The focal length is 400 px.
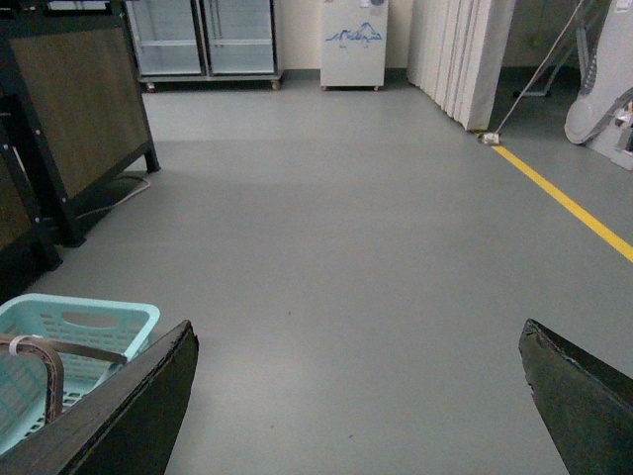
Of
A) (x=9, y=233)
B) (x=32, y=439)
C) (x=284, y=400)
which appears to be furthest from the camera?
(x=9, y=233)

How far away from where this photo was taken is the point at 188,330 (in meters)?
0.095

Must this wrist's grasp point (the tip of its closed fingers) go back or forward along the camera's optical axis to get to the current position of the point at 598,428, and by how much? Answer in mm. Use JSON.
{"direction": "back", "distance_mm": 26}

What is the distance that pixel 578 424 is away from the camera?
3.14 inches

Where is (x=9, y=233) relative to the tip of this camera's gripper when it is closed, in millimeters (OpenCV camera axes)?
(-827, -47, 938)

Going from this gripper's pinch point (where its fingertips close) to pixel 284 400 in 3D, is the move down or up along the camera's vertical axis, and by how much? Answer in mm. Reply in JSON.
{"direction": "down", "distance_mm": 295}

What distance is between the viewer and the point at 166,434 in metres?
0.084

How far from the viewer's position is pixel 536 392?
89 millimetres

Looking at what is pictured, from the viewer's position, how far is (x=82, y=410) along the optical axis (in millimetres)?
64

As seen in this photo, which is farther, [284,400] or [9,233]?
[9,233]

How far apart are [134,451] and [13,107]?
1305 millimetres

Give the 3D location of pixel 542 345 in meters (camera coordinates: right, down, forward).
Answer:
(0.052, 0.024, 0.090)

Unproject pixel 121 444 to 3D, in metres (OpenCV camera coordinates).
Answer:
(-0.036, 0.037, 0.071)

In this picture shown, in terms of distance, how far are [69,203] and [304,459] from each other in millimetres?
1061

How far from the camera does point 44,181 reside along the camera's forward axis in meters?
1.149

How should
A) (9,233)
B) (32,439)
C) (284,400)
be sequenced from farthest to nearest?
(9,233) > (284,400) > (32,439)

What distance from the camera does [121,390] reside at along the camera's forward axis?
73 mm

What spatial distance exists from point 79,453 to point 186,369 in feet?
0.096

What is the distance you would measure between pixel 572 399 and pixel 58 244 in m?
1.506

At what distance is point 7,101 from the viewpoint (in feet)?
3.397

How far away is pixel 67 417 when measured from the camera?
2.48 inches

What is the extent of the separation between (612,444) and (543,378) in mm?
19

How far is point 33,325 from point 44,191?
59.8cm

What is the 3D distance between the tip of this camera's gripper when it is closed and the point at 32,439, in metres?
0.066

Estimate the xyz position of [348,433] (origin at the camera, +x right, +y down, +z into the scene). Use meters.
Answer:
(0.058, 0.355, 0.726)

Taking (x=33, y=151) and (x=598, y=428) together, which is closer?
(x=598, y=428)

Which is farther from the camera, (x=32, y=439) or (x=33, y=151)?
(x=33, y=151)
